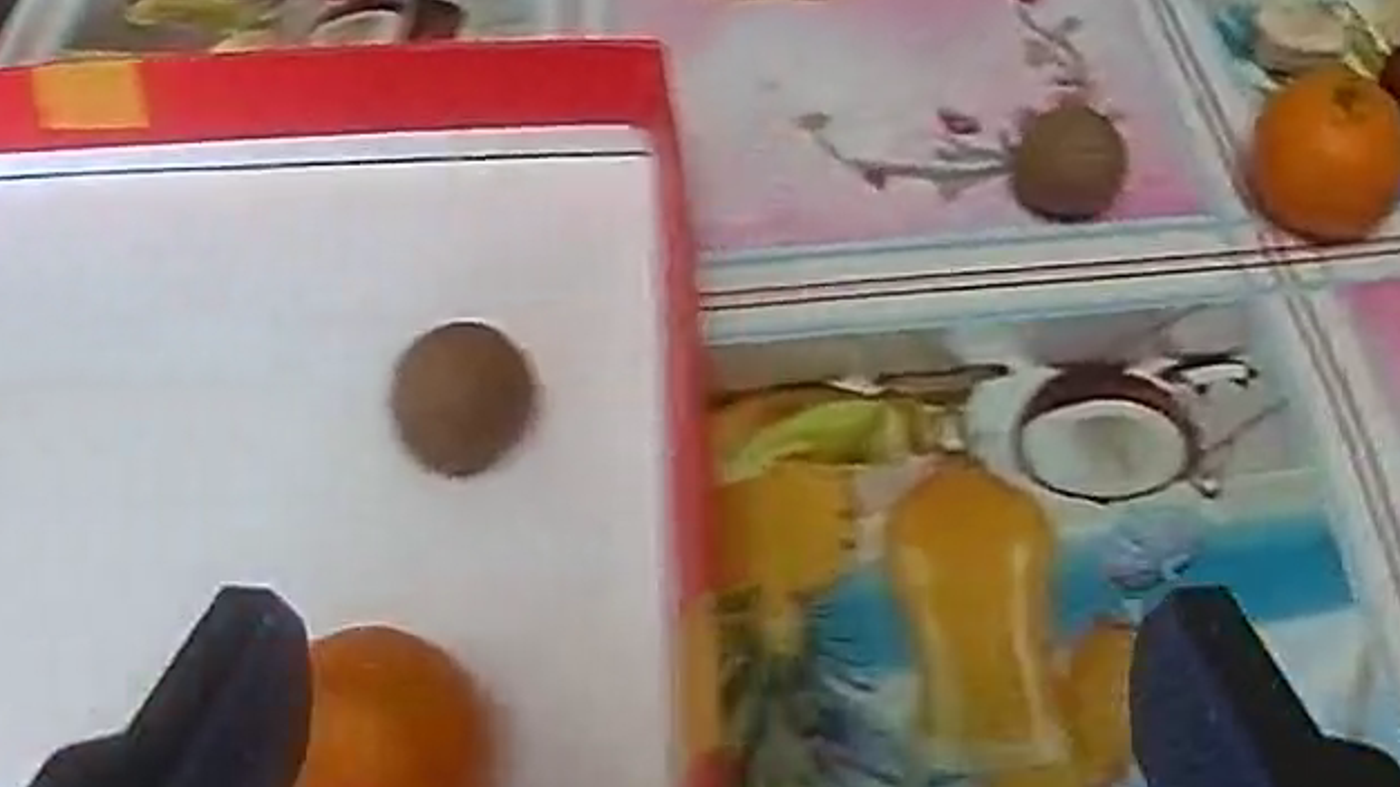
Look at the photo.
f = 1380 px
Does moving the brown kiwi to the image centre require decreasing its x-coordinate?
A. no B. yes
A
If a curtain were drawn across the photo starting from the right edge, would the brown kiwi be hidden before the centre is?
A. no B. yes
A
